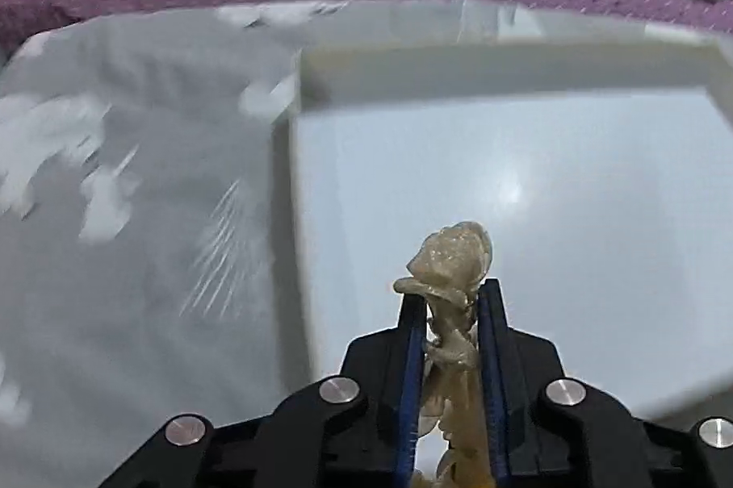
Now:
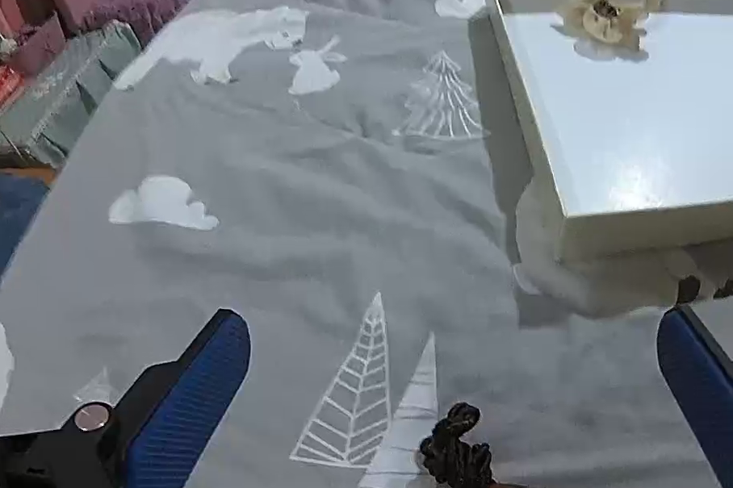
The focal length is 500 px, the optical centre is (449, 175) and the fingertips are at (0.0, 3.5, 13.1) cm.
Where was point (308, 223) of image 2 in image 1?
[100, 424]
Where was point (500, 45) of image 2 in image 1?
[292, 183]
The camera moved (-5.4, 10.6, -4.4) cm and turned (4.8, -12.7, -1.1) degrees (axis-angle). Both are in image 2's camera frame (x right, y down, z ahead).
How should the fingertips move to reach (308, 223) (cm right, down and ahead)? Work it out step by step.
Match in image 1: (100, 424)
Lens distortion: too large to triangulate
Depth ≈ 23.5 cm
Right of the camera ≈ -6.8 cm
Down from the camera ≈ 2.3 cm
From the fingertips = (right, down, depth) - fingertips = (-6.8, 2.3, 23.5) - (0.0, 3.5, 13.1) = (-6.8, -1.2, 10.4) cm
Between the fingers? no
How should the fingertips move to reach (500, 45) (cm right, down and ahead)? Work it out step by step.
Match in image 1: (292, 183)
Lens distortion: small
With the camera's turn undone = (292, 183) rotated by (-4.8, 12.7, 1.1) degrees = (407, 222)
Disparity in y = 222 - 45 = 177 px
Pixels from centre = 222 - 175 = 47 px
Depth = (focal length · move down - pixels from centre · move ahead) / disparity = (500 · 10.6 - 47 · (-4.4)) / 177 = (5300 - (-206.8)) / 177 = 5506.8 / 177 = 31.1 cm
Right of the camera ≈ 3.2 cm
Down from the camera ≈ -8.3 cm
From the fingertips = (right, down, depth) - fingertips = (3.2, -8.3, 31.1) - (0.0, 3.5, 13.1) = (3.2, -11.8, 18.0) cm
Between the fingers? no
